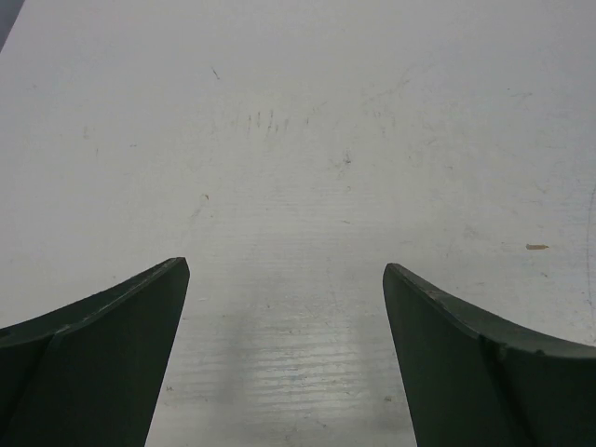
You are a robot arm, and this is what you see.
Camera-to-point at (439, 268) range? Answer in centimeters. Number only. 20.8
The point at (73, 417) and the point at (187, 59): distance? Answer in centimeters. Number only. 29.1
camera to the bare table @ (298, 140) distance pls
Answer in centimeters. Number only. 25.6
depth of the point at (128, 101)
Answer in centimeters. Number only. 28.3
